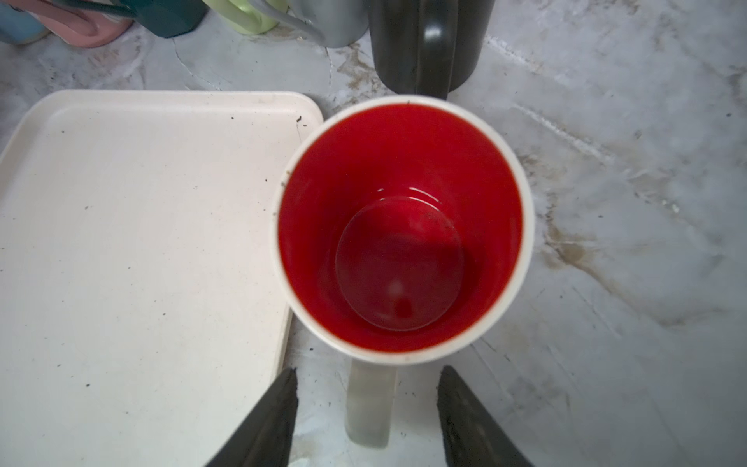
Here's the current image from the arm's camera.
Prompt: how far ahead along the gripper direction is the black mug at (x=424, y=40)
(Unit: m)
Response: 0.079m

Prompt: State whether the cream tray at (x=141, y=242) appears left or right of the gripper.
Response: left

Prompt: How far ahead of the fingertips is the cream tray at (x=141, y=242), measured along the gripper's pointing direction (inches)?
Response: 4.0in

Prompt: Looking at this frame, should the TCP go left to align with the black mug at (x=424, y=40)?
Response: no

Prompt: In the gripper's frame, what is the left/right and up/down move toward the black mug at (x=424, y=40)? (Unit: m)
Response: 0.027m right / 0.106m up

